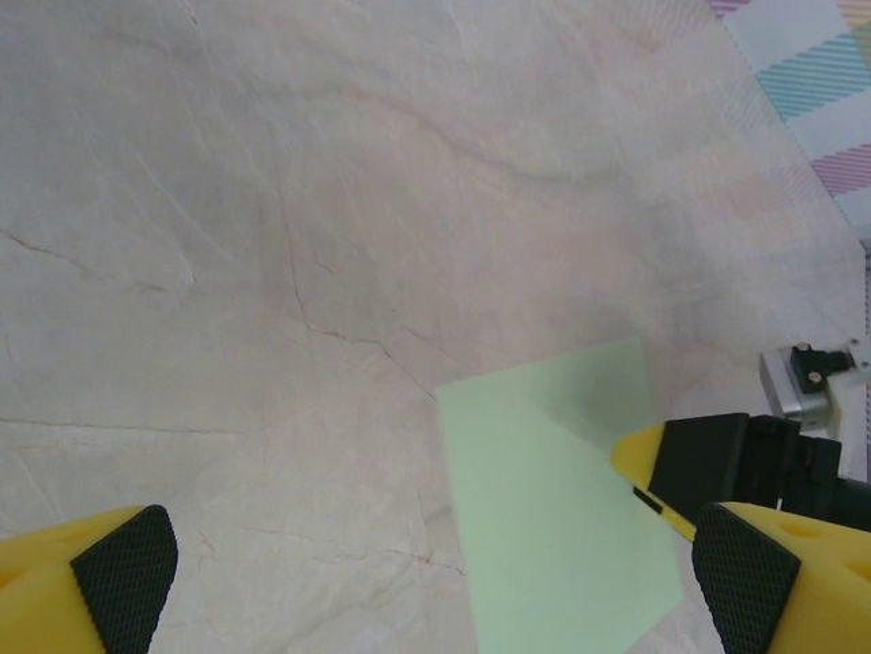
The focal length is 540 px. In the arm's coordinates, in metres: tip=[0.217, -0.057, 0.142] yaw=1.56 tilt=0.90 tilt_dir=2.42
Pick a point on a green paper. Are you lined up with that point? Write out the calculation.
Green paper: pixel (569, 559)
Spot straight below the gripper: (204, 477)
Offset right in the picture ≈ 0.207 m
Offset up in the picture ≈ -0.059 m
Picture right, in the arm's axes = (cos(yaw), sin(yaw)) = (cos(1.56), sin(1.56)) = (0.011, 1.000)
Picture up, in the arm's axes = (-sin(yaw), cos(yaw)) = (-1.000, 0.011)
Move = offset right × picture right + offset up × picture up = 0.207 × (0.011, 1.000) + (-0.059) × (-1.000, 0.011) = (0.061, 0.206) m
Goal = tip + move = (0.217, -0.057) + (0.061, 0.206) = (0.278, 0.149) m
Length of the move = √(0.061² + 0.206²) = 0.215 m
Lined up (within 0.02 m)? 0.215 ≥ 0.02, so no
